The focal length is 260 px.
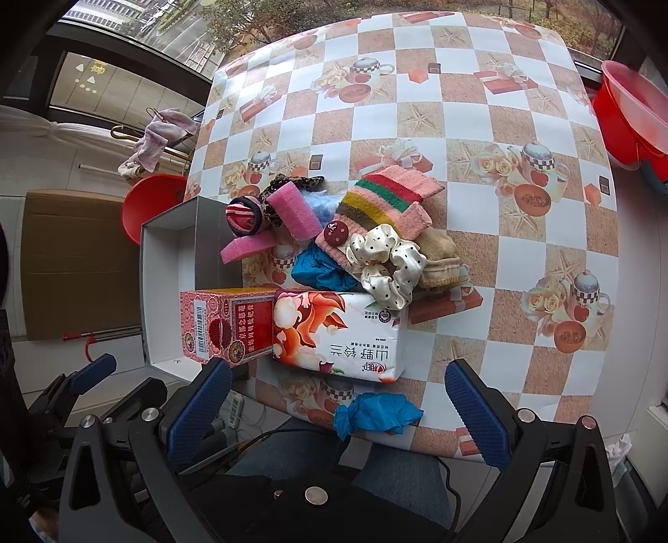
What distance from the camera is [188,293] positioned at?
25.1 centimetres

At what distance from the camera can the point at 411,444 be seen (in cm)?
29.7

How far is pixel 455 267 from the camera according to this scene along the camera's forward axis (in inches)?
9.98

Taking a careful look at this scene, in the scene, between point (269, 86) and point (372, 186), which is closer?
point (372, 186)

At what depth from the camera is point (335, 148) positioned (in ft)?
1.107

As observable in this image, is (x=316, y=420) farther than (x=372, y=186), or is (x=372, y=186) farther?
(x=316, y=420)

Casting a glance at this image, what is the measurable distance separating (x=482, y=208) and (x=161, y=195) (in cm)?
103.1

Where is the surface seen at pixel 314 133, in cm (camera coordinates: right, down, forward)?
(-3.5, -23.7, 35.1)

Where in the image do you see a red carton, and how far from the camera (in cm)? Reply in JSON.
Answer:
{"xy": [226, 323], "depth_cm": 23.8}

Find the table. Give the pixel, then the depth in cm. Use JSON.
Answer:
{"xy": [459, 104], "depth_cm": 26.1}

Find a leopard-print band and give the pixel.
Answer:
[273,186]

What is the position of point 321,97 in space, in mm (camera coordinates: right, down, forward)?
(-25, -312, 343)

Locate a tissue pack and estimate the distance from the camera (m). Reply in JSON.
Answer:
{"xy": [335, 334], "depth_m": 0.274}

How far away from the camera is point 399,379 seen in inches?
12.27

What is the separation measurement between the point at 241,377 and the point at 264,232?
0.254 metres

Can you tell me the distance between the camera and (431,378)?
296 millimetres

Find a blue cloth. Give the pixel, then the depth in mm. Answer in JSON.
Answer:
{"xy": [378, 412], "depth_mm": 257}

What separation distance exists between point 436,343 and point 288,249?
242 mm

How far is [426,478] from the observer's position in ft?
0.919

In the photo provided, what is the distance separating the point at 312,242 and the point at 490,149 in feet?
0.879

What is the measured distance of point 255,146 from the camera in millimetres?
398

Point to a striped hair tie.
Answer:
(245, 214)

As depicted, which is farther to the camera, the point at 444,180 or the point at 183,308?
the point at 444,180
